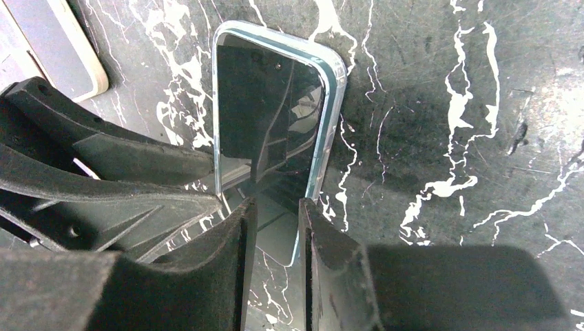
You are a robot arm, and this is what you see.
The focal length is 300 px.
### Camera distance of the phone seen at <278, 74>, in mm? Format: JSON
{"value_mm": 152}

